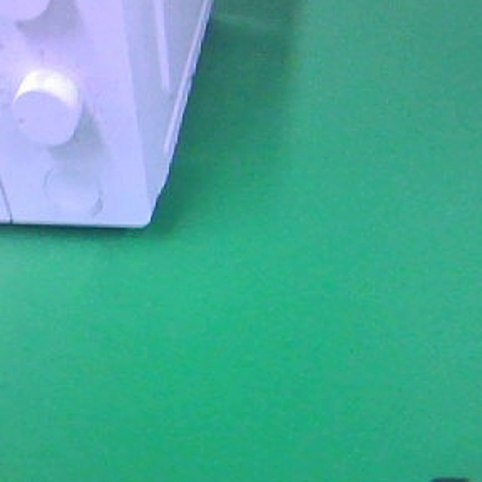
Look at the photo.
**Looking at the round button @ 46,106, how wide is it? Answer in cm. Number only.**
3.5

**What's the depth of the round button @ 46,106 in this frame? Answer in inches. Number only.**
17.4

